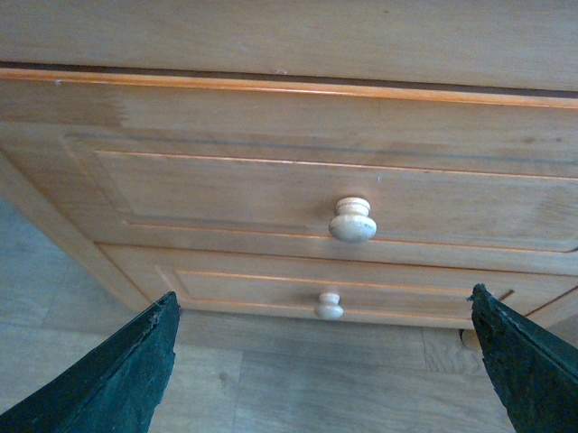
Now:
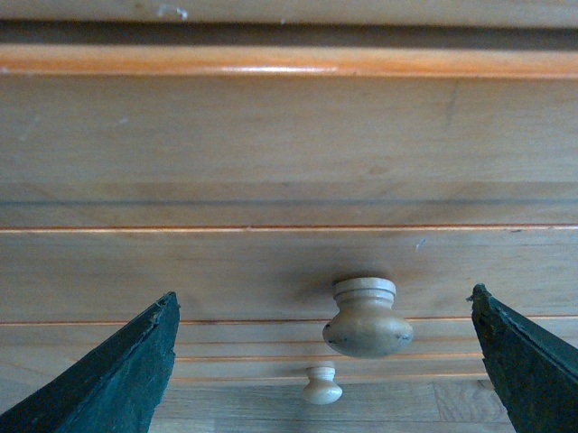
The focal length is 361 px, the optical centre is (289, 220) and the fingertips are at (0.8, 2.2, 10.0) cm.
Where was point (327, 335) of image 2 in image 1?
[329, 227]
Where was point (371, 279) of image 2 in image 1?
[356, 198]
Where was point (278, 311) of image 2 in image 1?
[304, 225]
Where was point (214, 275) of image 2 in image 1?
[273, 191]
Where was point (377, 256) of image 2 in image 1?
[358, 184]
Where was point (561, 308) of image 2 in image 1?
[477, 237]
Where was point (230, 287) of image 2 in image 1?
[281, 201]
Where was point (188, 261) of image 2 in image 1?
[262, 180]
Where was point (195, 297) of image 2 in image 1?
[260, 208]
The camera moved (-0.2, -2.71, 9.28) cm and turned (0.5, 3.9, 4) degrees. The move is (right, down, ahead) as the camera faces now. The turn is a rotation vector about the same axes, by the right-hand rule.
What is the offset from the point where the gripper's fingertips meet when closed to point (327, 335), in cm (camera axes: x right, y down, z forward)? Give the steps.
In image 1: (329, 227)
Lens distortion: small
Without the rotation = (329, 227) rotated by (-0.5, -3.9, -4) degrees = (305, 228)
Shift in y = 228 - 335 = -107 px
Pixels from centre = 228 - 220 = 8 px
Depth = (focal length * move down - pixels from centre * move ahead) / shift = (361 * (-2.71) - 8 * 9.28) / (-107) = (-978.31 - 74.24) / (-107) = -1052.55 / (-107) = 9.8 cm
Right of the camera = (x - centre x) * depth / focal length = (327 - 289) * 9.8 / 361 = 1.0 cm
Down from the camera = (y - centre y) * depth / focal length = (335 - 220) * 9.8 / 361 = 3.1 cm
Offset = (right, down, depth) - fingertips = (1.0, 3.1, 9.8) - (0.8, 2.2, 10.0) = (0.2, 0.9, -0.2) cm
Would closing now pinch that exact spot? yes
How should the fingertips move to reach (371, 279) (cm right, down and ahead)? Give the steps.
In image 1: (356, 198)
Lens distortion: small
Without the rotation = (356, 198) rotated by (-0.5, -3.9, -4) degrees = (329, 198)
Shift in y = 198 - 279 = -81 px
Pixels from centre = 198 - 220 = -22 px
Depth = (focal length * move down - pixels from centre * move ahead) / shift = (361 * (-2.71) - (-22) * 9.28) / (-81) = (-978.31 - (-204.16)) / (-81) = -774.15 / (-81) = 9.6 cm
Right of the camera = (x - centre x) * depth / focal length = (371 - 289) * 9.6 / 361 = 2.2 cm
Down from the camera = (y - centre y) * depth / focal length = (279 - 220) * 9.6 / 361 = 1.6 cm
Offset = (right, down, depth) - fingertips = (2.2, 1.6, 9.6) - (0.8, 2.2, 10.0) = (1.4, -0.6, -0.4) cm
Would closing now pinch that exact spot? yes
